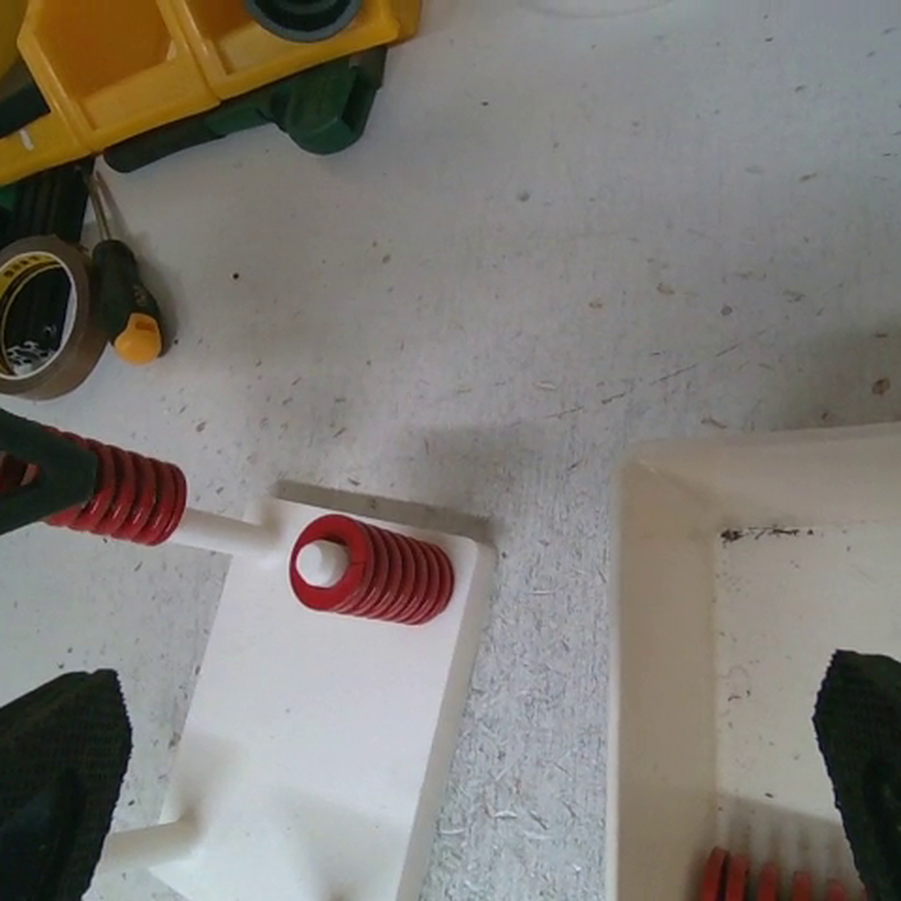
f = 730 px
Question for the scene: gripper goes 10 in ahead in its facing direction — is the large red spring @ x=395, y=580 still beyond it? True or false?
false
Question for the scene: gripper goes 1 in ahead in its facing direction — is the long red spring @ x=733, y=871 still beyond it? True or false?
true
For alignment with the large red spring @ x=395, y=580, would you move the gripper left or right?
left
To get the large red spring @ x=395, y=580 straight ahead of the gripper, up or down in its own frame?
down
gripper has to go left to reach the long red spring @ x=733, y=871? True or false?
false
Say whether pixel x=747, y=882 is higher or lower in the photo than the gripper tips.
lower
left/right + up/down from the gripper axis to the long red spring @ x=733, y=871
2.7 in right, 4.1 in down
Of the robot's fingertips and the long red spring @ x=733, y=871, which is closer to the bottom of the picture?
the long red spring @ x=733, y=871
